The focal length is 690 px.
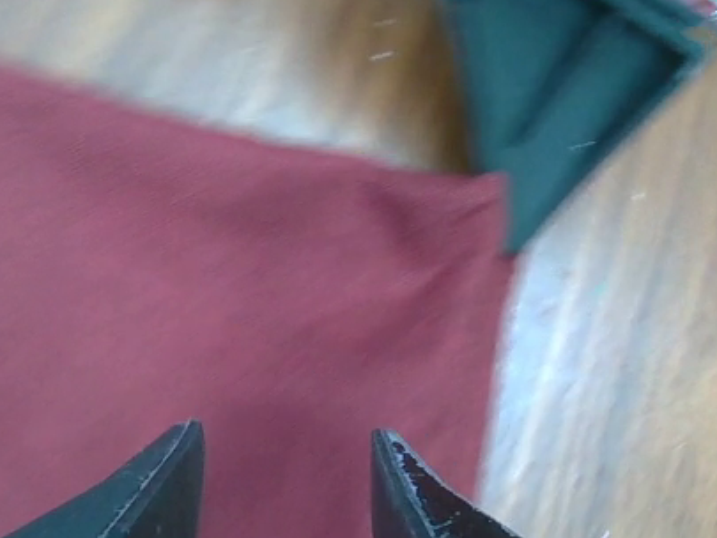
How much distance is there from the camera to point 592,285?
23.9 cm

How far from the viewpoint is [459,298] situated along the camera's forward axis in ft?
0.74

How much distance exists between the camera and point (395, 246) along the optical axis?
8.88 inches

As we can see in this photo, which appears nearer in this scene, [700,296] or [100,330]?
[100,330]

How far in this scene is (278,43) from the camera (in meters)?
0.23

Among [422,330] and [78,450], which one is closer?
[78,450]

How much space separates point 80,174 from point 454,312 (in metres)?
0.13

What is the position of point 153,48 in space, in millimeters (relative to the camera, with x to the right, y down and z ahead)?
(-67, -71, 227)

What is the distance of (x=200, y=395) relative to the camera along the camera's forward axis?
8.17 inches

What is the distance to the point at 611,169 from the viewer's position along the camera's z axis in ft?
0.81

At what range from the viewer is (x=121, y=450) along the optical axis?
20.1 centimetres

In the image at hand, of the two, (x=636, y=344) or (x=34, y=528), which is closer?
(x=34, y=528)

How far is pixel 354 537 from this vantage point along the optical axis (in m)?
0.21

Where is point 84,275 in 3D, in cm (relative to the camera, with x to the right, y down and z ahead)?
(-8.5, 0.2, 21.0)

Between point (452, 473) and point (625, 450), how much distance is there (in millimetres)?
62

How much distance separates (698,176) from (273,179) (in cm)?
15.0

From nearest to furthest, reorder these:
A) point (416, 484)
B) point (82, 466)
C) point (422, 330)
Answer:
1. point (416, 484)
2. point (82, 466)
3. point (422, 330)

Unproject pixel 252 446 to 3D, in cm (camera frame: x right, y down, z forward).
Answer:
(-3.3, 5.5, 20.7)

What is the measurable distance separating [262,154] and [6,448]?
0.396ft

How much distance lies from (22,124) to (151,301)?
69 mm

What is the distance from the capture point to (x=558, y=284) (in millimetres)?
237

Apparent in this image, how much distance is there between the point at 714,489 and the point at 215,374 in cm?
17.3

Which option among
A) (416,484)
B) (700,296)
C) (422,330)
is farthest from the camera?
(700,296)
